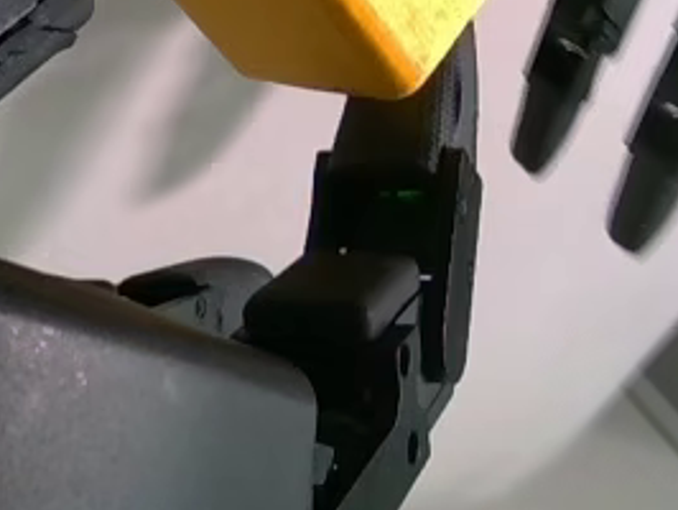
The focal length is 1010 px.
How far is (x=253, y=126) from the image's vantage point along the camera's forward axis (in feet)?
1.389

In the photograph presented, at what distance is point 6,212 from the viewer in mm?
388

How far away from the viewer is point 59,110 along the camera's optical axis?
0.367 metres

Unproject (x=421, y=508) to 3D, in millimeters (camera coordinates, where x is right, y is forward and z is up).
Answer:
(60, 794, -188)

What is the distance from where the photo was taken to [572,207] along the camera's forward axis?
59.4 centimetres

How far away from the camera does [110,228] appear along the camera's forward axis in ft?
1.390

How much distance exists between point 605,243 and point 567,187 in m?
0.082

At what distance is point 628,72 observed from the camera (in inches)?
20.83

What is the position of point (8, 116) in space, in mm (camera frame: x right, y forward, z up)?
(-122, 357, 51)

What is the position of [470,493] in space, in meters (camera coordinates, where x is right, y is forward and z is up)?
(0.099, 0.817, -0.181)

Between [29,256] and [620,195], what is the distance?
23.3 centimetres

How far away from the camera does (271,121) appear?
0.426 metres

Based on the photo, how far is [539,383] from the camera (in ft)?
2.416

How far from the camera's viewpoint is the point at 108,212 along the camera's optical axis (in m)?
0.417
